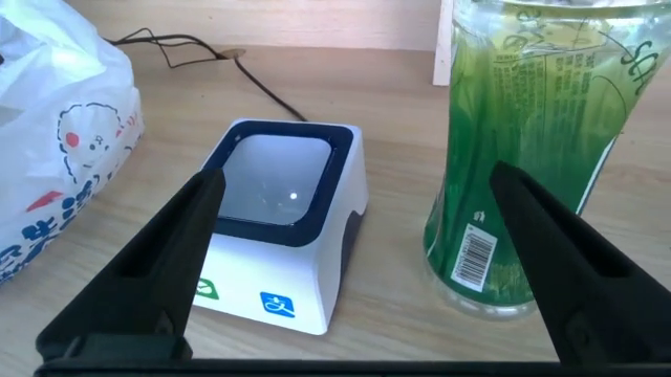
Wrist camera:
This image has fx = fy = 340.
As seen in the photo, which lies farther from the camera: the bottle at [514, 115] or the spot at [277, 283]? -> the spot at [277, 283]
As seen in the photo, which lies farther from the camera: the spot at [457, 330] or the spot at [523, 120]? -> the spot at [457, 330]
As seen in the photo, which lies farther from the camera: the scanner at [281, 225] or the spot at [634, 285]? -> the scanner at [281, 225]
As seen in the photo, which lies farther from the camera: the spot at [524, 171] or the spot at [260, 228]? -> the spot at [260, 228]
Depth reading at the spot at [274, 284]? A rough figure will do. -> 165mm
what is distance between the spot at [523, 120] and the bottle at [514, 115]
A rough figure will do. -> 4mm
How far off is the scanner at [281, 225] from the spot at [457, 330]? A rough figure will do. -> 109mm
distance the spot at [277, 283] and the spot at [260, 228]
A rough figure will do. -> 28mm
